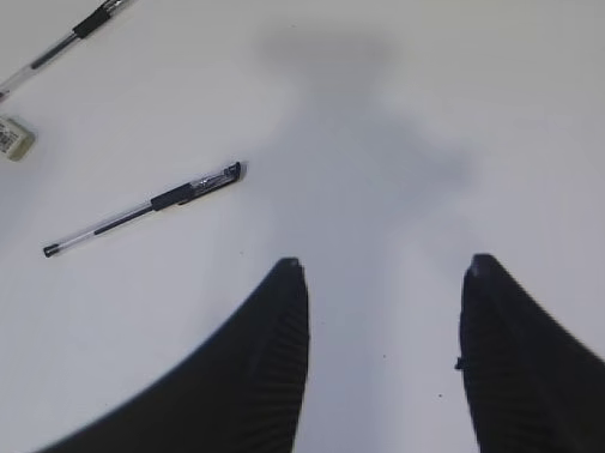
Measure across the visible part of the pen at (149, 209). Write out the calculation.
Real span ≈ 15.2 cm
Opposite edges: (44, 255), (241, 169)
Span in the image = √((241 − 44)² + (255 − 169)²) = 215 px
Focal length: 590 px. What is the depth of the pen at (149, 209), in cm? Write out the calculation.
Depth = focal length × real span / span in the image = 590 × 15.2 / 215 = 41.7 cm
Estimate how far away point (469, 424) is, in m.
0.381
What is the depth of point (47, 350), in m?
0.413
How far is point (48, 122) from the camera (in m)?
0.460
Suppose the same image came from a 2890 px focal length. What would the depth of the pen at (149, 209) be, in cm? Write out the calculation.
Depth = focal length × real span / span in the image = 2890 × 15.2 / 215 = 204.3 cm
